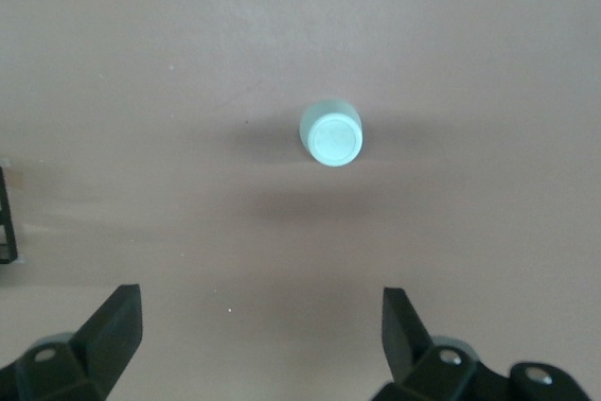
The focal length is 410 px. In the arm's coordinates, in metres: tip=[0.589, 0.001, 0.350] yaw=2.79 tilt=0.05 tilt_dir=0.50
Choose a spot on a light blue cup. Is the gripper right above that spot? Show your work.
Light blue cup: at (331, 135)
Going straight down, the gripper lands at: (291, 152)
Offset right in the picture ≈ 0.044 m
Offset up in the picture ≈ 0.031 m
Picture right, in the arm's axes = (cos(yaw), sin(yaw)) = (cos(2.79), sin(2.79)) = (-0.939, 0.344)
Picture up, in the arm's axes = (-sin(yaw), cos(yaw)) = (-0.344, -0.939)
Move = offset right * picture right + offset up * picture up = 0.044 * (-0.939, 0.344) + 0.031 * (-0.344, -0.939) = (-0.052, -0.014) m
Target = tip + move = (0.589, 0.001) + (-0.052, -0.014) = (0.537, -0.013) m
Distance to move = sqrt((-0.052)^2 + (-0.014)^2) = 0.054 m
Lined up (within 0.02 m)? 0.054 >= 0.02, so no
